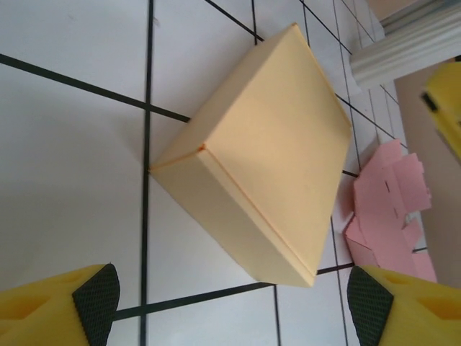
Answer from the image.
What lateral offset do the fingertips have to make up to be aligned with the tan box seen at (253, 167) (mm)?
right by 10 millimeters
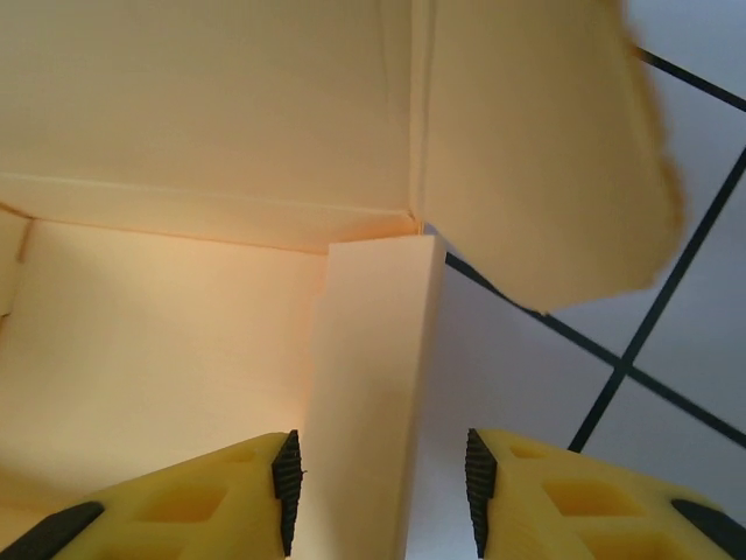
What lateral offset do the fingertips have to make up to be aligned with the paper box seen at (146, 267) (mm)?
left by 83 millimeters
